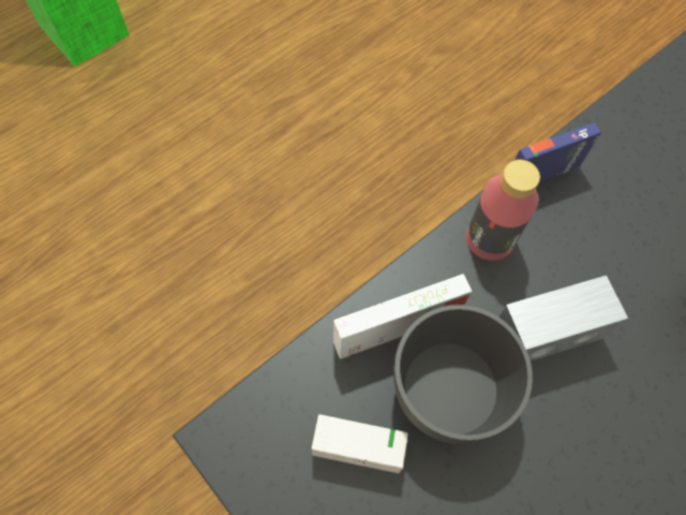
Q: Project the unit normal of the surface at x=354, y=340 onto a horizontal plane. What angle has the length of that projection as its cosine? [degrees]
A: approximately 0°
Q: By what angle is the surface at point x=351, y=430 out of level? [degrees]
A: approximately 0°
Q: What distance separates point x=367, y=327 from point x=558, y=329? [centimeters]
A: approximately 17 cm
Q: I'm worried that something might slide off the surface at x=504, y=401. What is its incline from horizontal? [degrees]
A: approximately 74°
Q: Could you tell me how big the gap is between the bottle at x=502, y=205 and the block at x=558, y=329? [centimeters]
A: approximately 6 cm
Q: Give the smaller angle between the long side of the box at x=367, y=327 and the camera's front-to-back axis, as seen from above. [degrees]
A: approximately 66°
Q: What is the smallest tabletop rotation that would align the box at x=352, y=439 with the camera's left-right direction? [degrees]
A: approximately 11°
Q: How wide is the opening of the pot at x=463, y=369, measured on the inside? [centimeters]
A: approximately 11 cm
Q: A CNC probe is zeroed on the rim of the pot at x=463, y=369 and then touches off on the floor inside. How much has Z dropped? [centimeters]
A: approximately 6 cm
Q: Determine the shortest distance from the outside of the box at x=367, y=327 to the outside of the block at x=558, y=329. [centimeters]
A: approximately 3 cm
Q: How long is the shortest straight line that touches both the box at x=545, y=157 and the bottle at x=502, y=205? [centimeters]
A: approximately 3 cm
